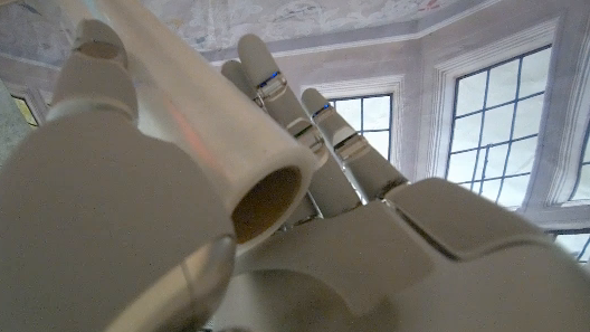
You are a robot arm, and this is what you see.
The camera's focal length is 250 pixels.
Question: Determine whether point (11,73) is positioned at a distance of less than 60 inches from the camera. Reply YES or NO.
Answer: YES

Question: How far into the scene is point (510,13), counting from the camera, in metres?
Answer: approx. 0.465 metres

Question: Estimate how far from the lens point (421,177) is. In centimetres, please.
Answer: approx. 57.1 centimetres

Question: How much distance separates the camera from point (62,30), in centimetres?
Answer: approx. 54.8 centimetres

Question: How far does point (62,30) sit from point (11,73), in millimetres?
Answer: approx. 244 millimetres

